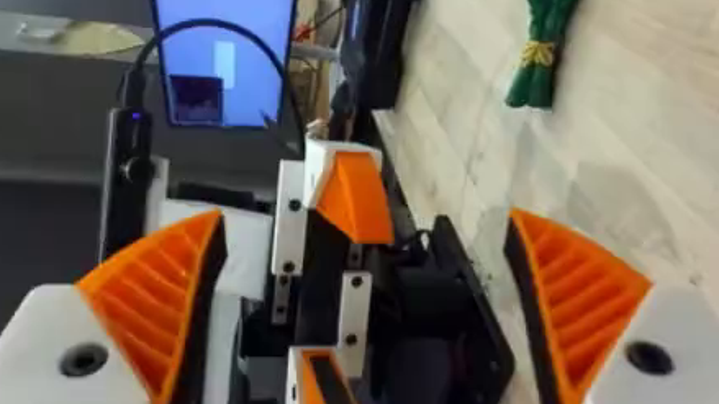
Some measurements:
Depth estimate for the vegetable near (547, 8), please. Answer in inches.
16.2 in.
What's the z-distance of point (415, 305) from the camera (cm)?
52.7 cm.
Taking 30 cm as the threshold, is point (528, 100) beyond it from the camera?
Yes.
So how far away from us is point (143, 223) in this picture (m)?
0.419 m.
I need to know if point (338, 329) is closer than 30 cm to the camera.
No.
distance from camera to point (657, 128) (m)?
0.331 m.
